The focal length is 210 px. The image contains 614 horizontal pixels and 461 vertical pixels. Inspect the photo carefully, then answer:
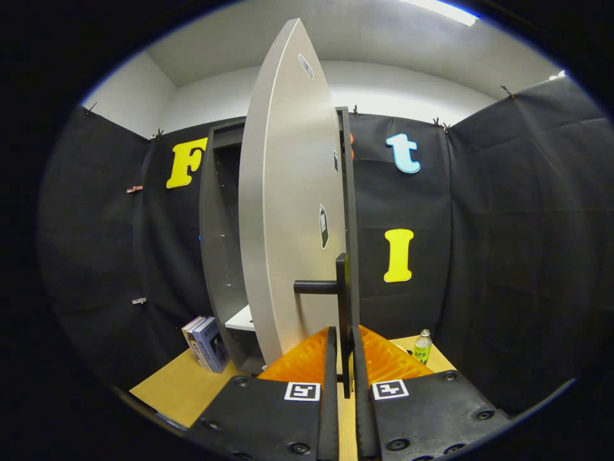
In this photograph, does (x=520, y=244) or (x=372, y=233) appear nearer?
(x=520, y=244)

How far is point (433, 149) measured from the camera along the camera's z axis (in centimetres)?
93.0

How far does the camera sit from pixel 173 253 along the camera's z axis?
908 millimetres

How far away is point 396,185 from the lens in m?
0.947

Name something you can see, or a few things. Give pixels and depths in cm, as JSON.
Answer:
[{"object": "bottle", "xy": [421, 346], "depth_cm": 51.3}, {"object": "cabinet", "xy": [219, 242], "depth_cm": 55.3}]

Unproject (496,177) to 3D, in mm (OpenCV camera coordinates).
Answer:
(803, -285, 604)

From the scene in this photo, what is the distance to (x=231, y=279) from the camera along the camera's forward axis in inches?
23.41

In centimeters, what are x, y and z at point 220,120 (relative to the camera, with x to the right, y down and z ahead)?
(-48.4, -65.8, 89.2)

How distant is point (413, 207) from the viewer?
941 mm

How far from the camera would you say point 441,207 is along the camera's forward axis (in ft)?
3.043

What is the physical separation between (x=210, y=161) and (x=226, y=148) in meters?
0.067

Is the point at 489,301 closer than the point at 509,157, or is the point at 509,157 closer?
the point at 509,157

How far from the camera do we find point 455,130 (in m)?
0.845

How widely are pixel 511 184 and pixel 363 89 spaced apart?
3.400 feet

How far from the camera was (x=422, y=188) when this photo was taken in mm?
936

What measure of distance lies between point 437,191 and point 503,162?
1.370ft

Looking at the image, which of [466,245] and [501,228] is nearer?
[501,228]

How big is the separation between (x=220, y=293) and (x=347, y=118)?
0.588 metres
